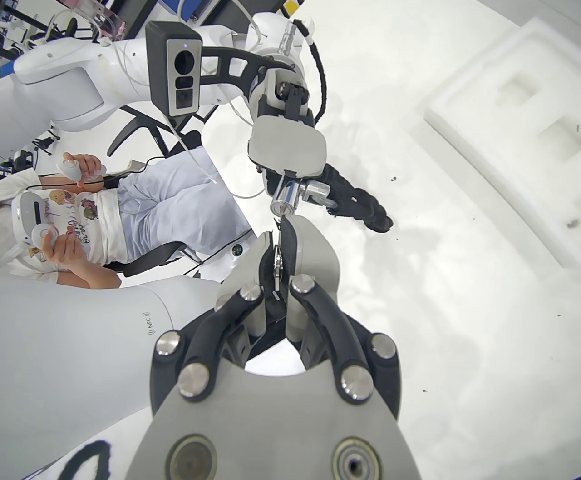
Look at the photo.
I wonder if the key at (276, 265) is further away from the camera than point (127, 140). (yes/no) no
how much further back is point (418, 288) compared to point (281, 119) 18.7 cm
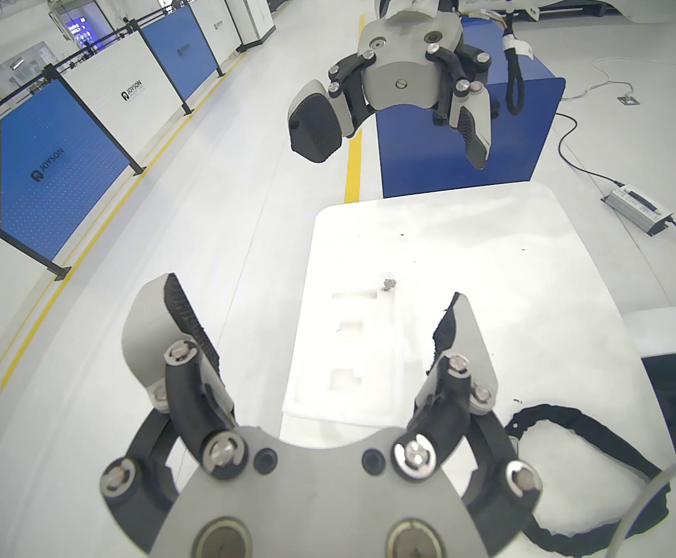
I wonder if point (231, 210) is further away from the camera than point (318, 317). (yes/no) yes
how much further back is point (288, 172) compared to point (354, 285) 148.6 cm
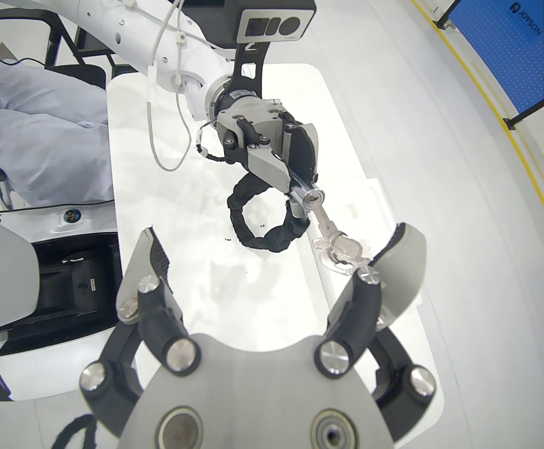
I wonder if the lock at (306, 196) is further away from the camera than point (377, 428). (yes/no) yes
how much further back is point (460, 202) compared to point (205, 344) 131.8 cm
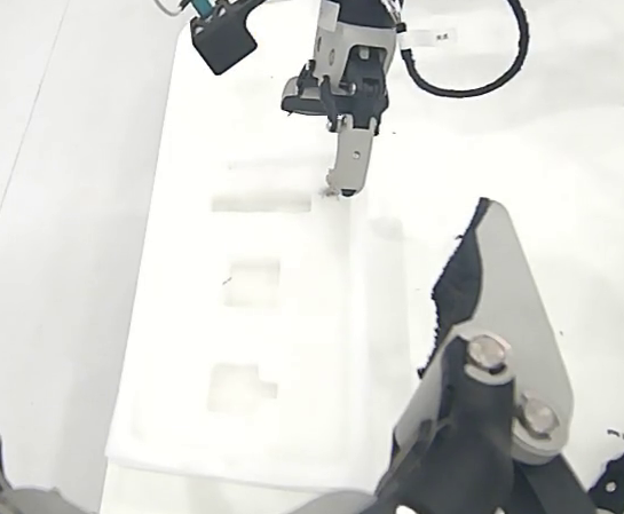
I wonder if point (593, 309) is further away from the camera than point (136, 445). (yes/no) yes
how much further back is point (442, 238) compared to point (286, 396) 8.6 cm
